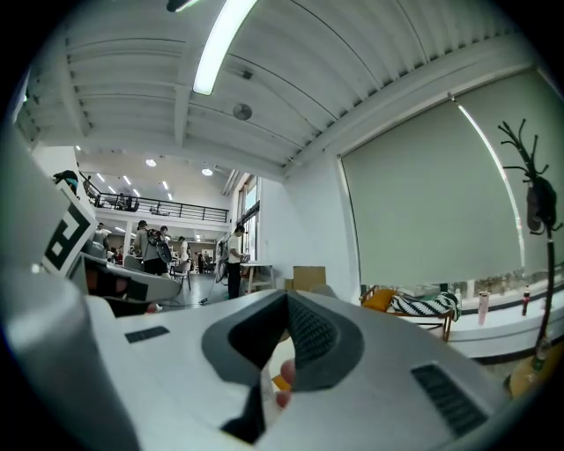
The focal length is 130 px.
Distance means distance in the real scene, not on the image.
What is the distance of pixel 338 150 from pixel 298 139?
2.144 ft

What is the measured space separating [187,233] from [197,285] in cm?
416.9

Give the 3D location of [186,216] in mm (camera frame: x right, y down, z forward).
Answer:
(-5082, -508, 5796)

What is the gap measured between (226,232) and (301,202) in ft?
19.283

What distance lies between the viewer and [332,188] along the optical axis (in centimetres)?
164.9

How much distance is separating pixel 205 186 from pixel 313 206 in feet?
22.098

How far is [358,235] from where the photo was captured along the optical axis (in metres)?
1.507

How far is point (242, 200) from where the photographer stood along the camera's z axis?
623.4cm

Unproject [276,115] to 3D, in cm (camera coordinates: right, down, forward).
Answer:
(-14.0, -142.1, 142.5)

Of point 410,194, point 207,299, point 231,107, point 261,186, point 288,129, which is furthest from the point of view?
point 261,186

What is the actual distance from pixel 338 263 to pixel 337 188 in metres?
0.919

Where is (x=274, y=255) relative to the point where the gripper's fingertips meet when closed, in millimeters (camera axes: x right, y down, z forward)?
(-250, 550, 2561)

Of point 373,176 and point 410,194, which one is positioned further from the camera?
point 373,176

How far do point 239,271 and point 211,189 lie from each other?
19.370ft

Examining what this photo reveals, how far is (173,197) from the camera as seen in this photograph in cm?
536.5

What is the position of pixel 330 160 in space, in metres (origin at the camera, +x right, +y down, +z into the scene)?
(0.608, -0.914, 1.701)

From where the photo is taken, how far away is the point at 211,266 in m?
6.162

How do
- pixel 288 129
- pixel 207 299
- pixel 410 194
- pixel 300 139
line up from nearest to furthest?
pixel 410 194 < pixel 288 129 < pixel 300 139 < pixel 207 299

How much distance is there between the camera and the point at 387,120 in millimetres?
1087

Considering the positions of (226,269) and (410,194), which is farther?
(226,269)

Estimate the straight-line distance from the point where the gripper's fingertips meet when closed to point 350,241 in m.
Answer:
1.532

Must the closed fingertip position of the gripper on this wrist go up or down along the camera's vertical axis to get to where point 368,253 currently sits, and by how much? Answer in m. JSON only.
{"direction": "down", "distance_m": 0.256}

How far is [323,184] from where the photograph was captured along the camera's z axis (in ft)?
5.838

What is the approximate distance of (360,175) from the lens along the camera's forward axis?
151.8cm

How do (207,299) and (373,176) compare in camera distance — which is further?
(207,299)

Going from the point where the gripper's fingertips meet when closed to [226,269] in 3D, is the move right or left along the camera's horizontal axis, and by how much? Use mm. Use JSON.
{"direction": "left", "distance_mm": 1156}

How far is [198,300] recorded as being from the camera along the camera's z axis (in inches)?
82.18
